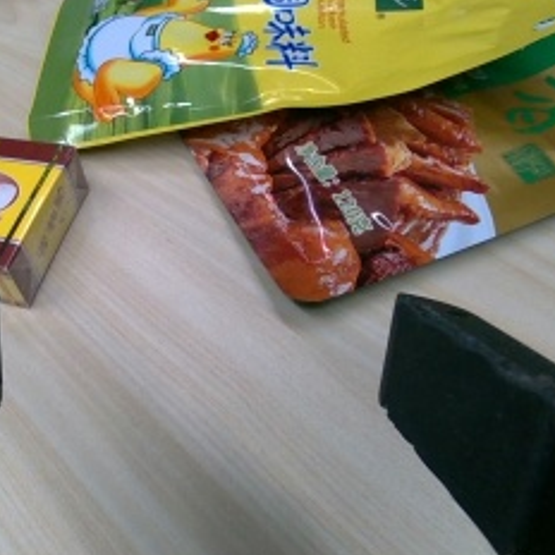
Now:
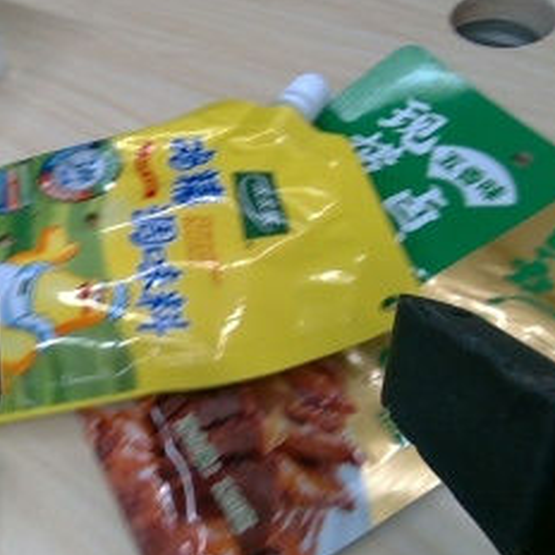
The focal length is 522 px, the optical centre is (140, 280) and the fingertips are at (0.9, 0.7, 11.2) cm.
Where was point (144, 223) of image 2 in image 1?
out of view
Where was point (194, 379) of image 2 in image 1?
[322, 99]
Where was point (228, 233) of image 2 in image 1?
[361, 3]
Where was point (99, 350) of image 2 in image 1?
[224, 78]
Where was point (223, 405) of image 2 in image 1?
[345, 136]
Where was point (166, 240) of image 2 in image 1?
[297, 4]
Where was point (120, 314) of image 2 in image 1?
[250, 52]
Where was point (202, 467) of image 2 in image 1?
[322, 179]
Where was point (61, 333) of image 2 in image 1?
[186, 64]
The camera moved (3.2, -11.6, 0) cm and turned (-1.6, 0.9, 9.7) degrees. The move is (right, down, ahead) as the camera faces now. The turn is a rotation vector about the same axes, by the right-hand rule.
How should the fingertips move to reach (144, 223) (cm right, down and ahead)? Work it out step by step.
In image 1: out of view, so can't triangulate
Depth: about 22.2 cm
Right of the camera = (x - centre x) * depth / focal length = (144 - 140) * 22.2 / 522 = 0.2 cm
Down from the camera = (y - centre y) * depth / focal length = (223 - 280) * 22.2 / 522 = -2.4 cm
Offset = (right, down, depth) - fingertips = (0.2, -2.4, 22.2) - (0.9, 0.7, 11.2) = (-0.7, -3.1, 11.0) cm
Between the fingers? no
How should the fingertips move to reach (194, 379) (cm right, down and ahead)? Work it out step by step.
In image 1: (322, 99)
Lens distortion: small
Corrected for the turn = (322, 99) rotated by (1.6, -0.9, -9.7) degrees = (280, 56)
Parallax in y = 56 - 379 = -323 px
Pixels from centre = 56 - 280 = -224 px
Depth = (focal length * move down - pixels from centre * move ahead) / parallax = (522 * (-11.6) - (-224) * 0) / (-323) = (-6055.2 - 0) / (-323) = -6055.2 / (-323) = 18.7 cm
Right of the camera = (x - centre x) * depth / focal length = (194 - 140) * 18.7 / 522 = 1.9 cm
Down from the camera = (y - centre y) * depth / focal length = (379 - 280) * 18.7 / 522 = 3.5 cm
Offset = (right, down, depth) - fingertips = (1.9, 3.5, 18.7) - (0.9, 0.7, 11.2) = (1.0, 2.8, 7.5) cm
Between the fingers? no
